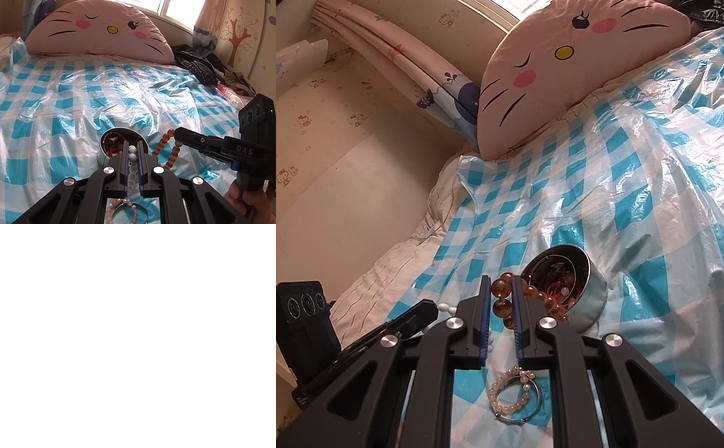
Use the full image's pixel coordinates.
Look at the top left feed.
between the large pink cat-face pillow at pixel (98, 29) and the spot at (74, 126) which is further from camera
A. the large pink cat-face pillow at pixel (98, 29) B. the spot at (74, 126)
A. the large pink cat-face pillow at pixel (98, 29)
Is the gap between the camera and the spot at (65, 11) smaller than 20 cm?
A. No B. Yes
A. No
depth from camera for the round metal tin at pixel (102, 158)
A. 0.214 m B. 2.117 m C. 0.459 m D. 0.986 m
A. 0.214 m
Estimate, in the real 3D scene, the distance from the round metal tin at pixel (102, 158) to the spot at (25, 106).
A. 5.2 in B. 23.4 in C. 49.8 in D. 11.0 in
D. 11.0 in
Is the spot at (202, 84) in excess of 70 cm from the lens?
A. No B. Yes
B. Yes
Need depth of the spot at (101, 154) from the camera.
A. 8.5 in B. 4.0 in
A. 8.5 in
